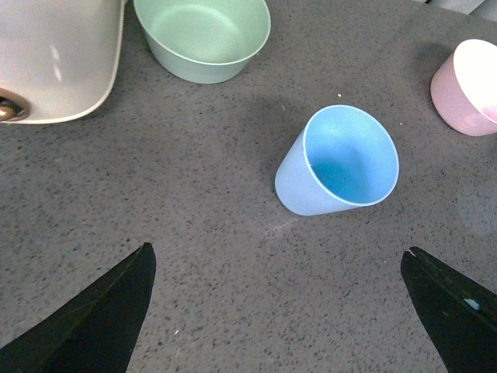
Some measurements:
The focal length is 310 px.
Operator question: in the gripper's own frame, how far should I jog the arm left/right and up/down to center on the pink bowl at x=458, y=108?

right 23.0 cm / down 2.4 cm

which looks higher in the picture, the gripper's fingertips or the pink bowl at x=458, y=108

the pink bowl at x=458, y=108

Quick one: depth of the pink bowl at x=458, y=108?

34.8 cm

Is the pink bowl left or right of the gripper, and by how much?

right 23.0 cm

